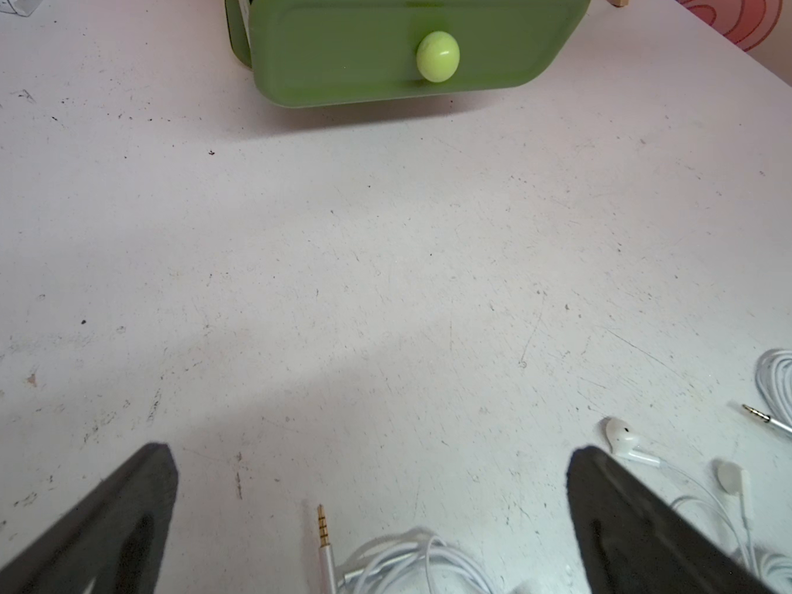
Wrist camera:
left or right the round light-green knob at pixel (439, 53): Right.
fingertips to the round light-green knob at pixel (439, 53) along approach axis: 0.17 m.
